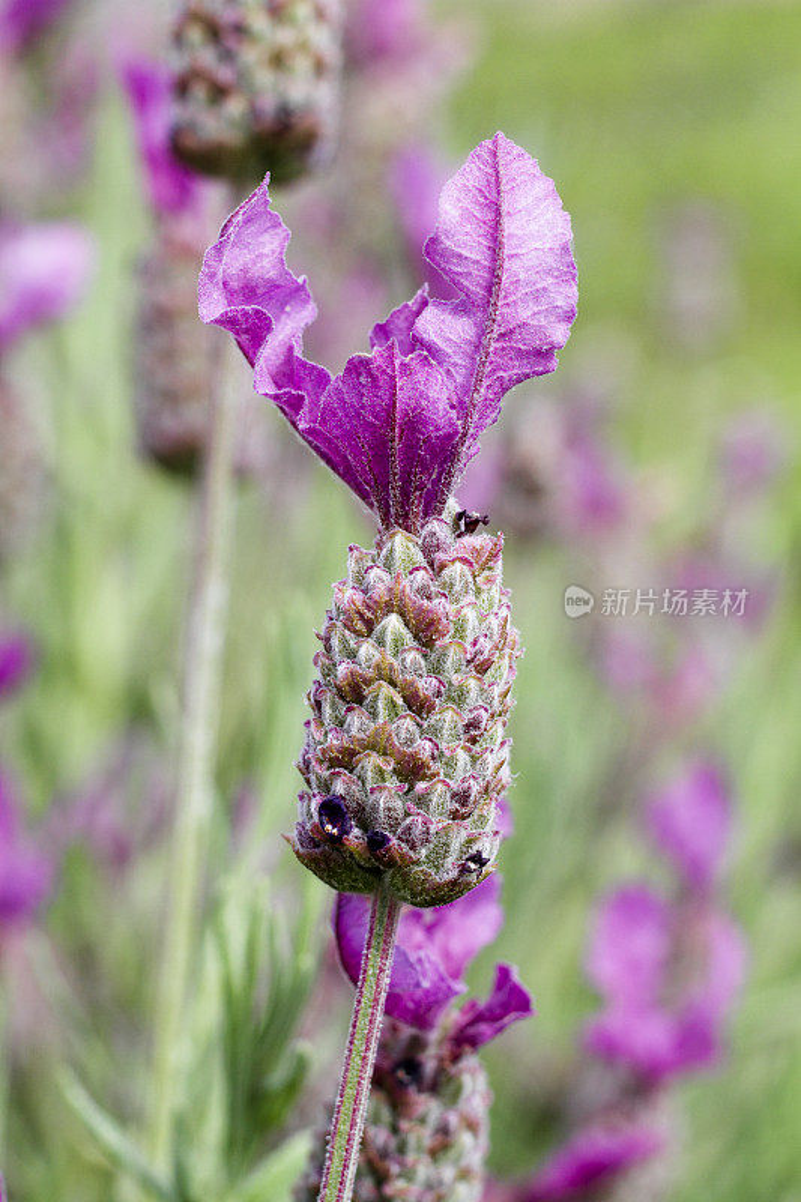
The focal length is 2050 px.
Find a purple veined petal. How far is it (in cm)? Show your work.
Location: (496, 284)
Endpoints: (448, 489), (511, 143)
Size in pixels = √((511 - 448)² + (489 - 143)²) = 352 px
True size ≈ 2.3 cm
Distance = focal length · true size / size in pixels = 2050 · 2.3 / 352 = 13.4 cm
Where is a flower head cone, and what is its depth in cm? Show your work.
Location: (429, 549)
Endpoints: (398, 897), (483, 146)
Size in pixels = √((483 - 398)² + (897 - 146)²) = 756 px
True size ≈ 4.9 cm
Distance = focal length · true size / size in pixels = 2050 · 4.9 / 756 = 13.3 cm
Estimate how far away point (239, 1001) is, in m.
0.171
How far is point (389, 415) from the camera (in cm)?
13.3
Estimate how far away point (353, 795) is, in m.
0.130
